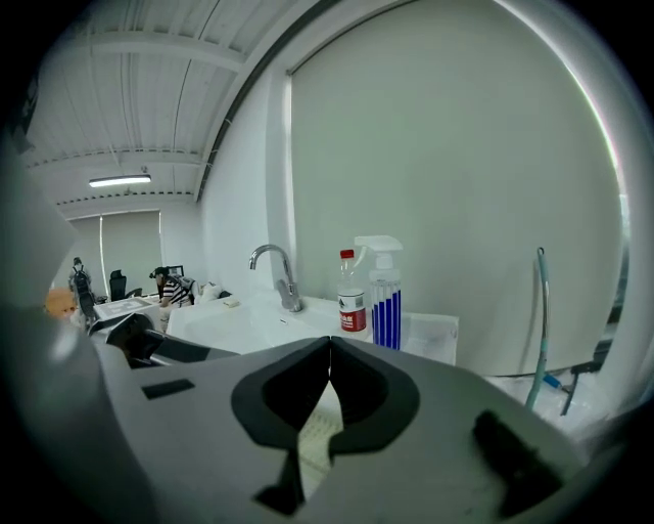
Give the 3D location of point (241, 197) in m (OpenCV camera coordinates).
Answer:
(-0.680, -0.480, 1.039)

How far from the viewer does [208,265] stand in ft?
7.80

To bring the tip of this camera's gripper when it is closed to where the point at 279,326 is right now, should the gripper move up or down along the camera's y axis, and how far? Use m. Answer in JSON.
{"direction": "down", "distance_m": 0.201}

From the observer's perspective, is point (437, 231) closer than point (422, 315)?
No

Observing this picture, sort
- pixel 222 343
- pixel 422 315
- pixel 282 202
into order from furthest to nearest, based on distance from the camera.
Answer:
pixel 282 202 > pixel 222 343 > pixel 422 315

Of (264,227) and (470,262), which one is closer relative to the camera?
(470,262)

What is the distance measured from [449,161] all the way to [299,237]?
0.79 meters

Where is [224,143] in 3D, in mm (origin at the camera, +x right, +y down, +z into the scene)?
(-1411, -1539, 1521)

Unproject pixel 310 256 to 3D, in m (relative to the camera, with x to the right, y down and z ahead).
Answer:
(-0.113, -0.018, 0.845)

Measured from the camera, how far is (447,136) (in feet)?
1.20

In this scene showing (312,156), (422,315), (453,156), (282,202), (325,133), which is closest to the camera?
(422,315)

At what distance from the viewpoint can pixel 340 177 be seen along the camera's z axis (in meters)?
0.66

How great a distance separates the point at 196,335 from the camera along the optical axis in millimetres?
502

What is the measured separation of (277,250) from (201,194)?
4.11 m

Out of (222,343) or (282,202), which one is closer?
(222,343)

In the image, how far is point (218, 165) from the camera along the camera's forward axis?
1.72 m

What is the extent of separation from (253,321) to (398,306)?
672 mm

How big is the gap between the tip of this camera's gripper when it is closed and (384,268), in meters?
0.20

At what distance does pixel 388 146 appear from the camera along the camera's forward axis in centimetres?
50.2

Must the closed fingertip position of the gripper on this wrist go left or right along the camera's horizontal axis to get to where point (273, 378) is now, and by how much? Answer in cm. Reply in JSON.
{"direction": "left", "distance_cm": 1.8}

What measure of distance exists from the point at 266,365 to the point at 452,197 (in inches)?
23.53

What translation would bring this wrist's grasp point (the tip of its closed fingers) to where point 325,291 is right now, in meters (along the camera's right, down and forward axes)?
(-0.020, 0.112, 0.691)

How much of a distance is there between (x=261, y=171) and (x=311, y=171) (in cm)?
31.6

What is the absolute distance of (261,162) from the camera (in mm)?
805

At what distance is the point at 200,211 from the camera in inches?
119.20

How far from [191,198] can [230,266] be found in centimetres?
358.2

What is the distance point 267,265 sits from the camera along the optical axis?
0.82 metres
